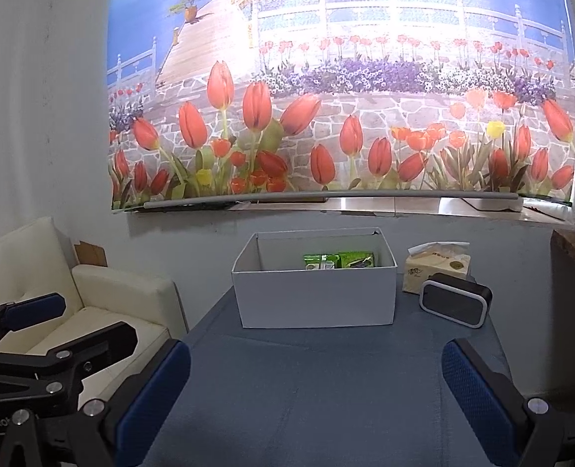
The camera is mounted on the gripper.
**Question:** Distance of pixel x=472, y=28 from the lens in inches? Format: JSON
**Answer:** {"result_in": 20.0}

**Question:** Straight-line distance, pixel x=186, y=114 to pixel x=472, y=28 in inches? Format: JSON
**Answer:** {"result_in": 30.5}

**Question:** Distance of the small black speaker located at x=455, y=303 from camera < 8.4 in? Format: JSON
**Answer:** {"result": false}

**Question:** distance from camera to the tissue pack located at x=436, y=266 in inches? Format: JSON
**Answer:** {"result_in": 21.7}

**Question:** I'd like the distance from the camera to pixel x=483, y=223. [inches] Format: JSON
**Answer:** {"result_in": 26.1}

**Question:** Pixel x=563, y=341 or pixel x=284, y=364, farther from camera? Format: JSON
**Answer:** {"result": "pixel x=563, y=341"}

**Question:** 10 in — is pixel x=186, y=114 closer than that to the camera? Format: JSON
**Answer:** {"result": false}

